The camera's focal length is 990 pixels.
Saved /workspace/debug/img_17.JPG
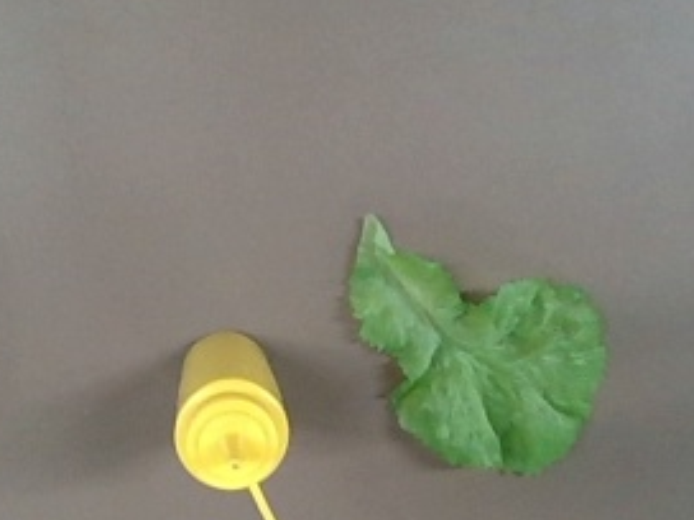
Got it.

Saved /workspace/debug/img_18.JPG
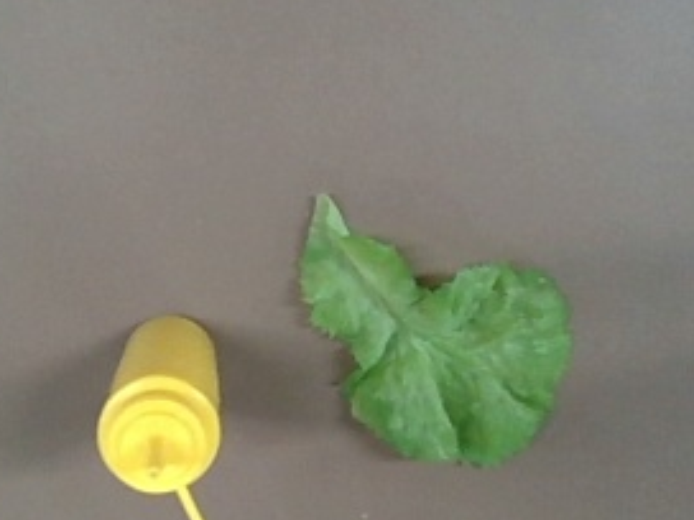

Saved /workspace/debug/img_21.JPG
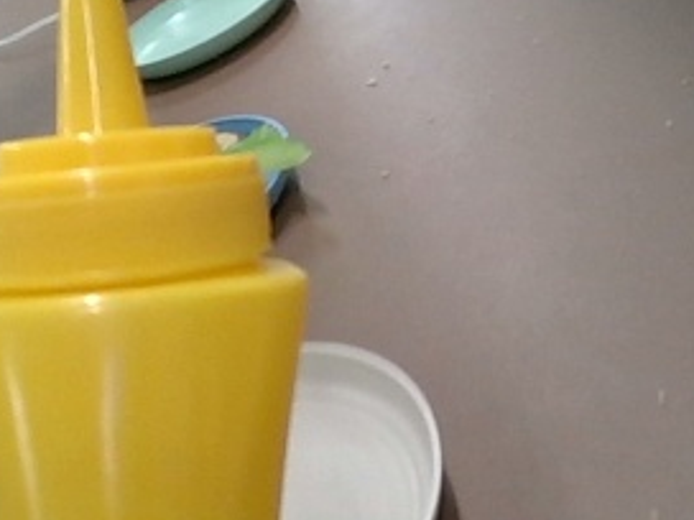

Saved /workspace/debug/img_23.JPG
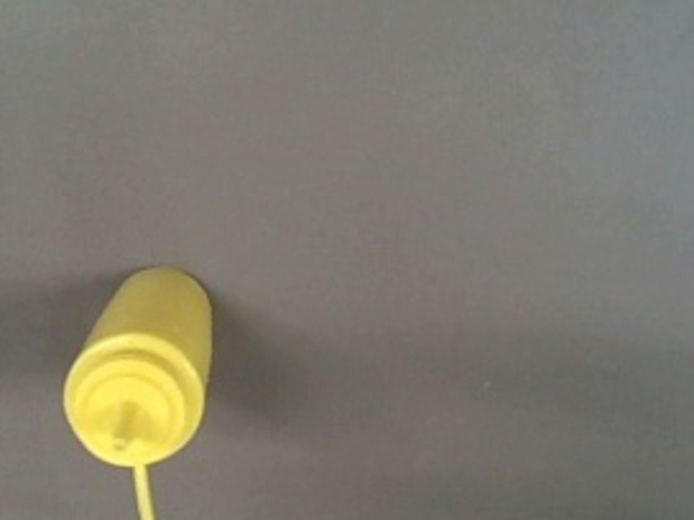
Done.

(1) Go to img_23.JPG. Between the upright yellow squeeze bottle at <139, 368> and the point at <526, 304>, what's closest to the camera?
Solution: upright yellow squeeze bottle at <139, 368>
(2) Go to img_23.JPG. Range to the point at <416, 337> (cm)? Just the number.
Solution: 47.8
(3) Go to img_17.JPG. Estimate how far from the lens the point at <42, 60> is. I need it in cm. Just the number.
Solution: 51.6
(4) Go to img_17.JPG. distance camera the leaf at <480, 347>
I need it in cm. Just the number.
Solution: 54.9
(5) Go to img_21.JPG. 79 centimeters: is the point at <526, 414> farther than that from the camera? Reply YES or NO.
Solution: NO
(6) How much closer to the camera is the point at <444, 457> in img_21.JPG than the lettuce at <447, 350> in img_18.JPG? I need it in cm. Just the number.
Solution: 11.2
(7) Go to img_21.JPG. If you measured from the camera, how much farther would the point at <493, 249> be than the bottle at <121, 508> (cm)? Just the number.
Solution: 42.3
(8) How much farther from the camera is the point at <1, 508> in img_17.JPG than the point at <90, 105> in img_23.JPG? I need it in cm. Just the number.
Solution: 9.0
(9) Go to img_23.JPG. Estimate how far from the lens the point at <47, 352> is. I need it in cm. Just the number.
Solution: 46.5
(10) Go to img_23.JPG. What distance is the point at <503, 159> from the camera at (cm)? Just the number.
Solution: 46.8
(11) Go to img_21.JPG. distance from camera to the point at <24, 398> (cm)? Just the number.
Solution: 9.2
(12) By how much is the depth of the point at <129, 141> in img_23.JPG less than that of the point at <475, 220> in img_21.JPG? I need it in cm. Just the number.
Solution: 9.3
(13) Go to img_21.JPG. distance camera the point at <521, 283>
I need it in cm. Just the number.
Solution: 48.5
